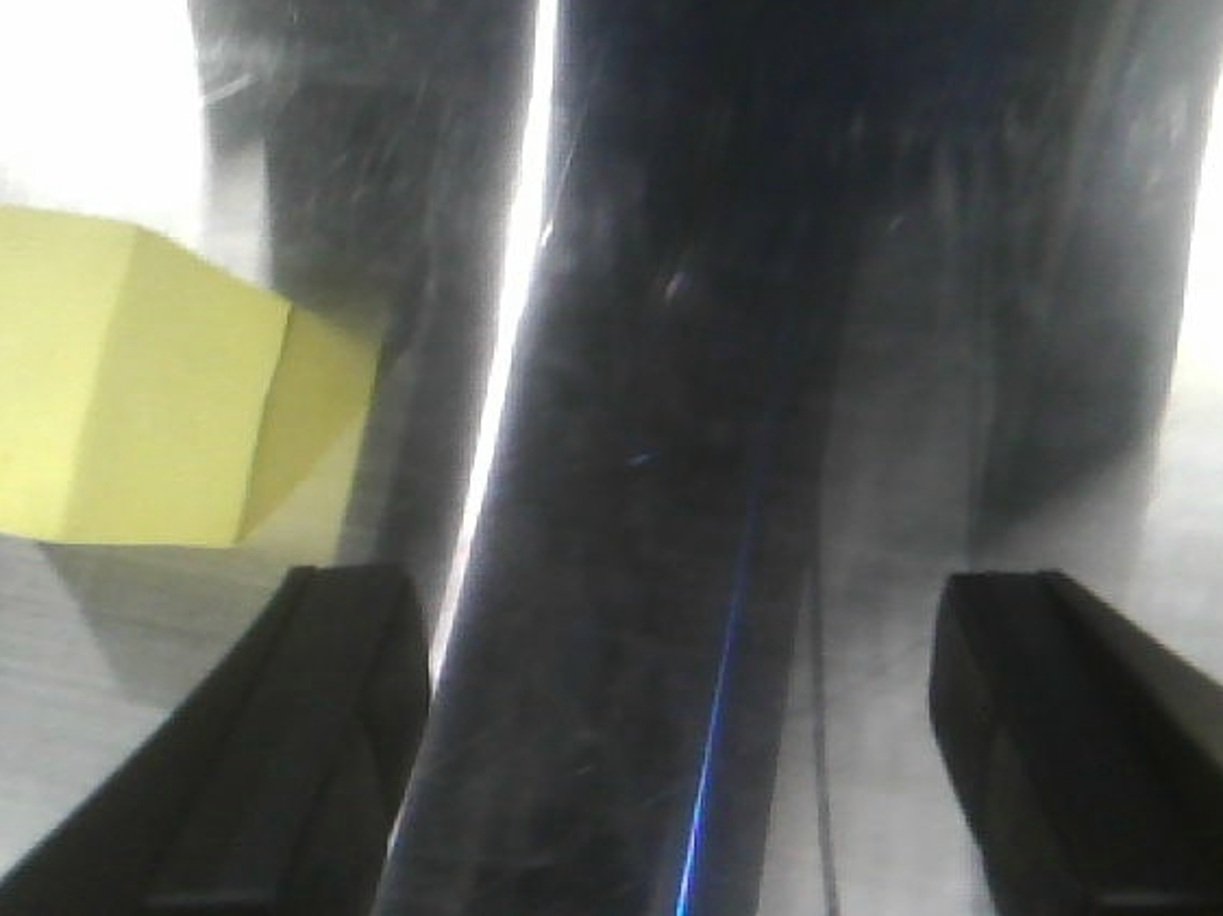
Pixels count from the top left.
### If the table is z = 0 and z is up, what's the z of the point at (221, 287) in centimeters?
3.2 cm

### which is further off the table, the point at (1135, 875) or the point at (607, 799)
the point at (1135, 875)

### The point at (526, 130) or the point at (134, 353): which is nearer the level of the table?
the point at (526, 130)

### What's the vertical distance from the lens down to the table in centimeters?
24.7 cm

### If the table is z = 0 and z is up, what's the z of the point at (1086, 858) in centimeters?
16.8 cm

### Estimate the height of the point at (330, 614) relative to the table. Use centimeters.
15.1 cm

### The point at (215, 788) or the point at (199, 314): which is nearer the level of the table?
the point at (199, 314)

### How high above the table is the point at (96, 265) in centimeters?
6.3 cm

